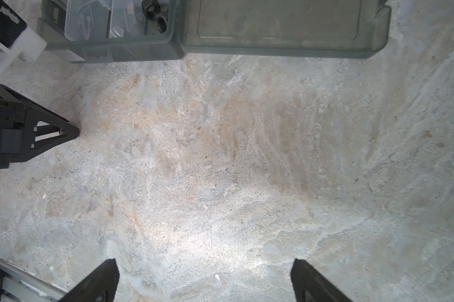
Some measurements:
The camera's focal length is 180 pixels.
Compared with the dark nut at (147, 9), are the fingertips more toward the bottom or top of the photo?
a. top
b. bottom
b. bottom
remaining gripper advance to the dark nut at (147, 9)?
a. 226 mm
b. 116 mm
a. 226 mm
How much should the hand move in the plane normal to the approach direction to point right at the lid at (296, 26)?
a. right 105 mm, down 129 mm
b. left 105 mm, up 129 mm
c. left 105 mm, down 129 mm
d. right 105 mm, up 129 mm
d. right 105 mm, up 129 mm
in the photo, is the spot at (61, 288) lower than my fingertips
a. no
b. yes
b. yes
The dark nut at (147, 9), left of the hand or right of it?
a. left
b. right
a. left
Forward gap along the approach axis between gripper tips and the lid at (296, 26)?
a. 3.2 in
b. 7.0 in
b. 7.0 in
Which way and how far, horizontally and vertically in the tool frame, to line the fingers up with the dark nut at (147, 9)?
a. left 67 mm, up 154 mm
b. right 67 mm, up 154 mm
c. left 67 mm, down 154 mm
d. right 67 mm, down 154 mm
a. left 67 mm, up 154 mm
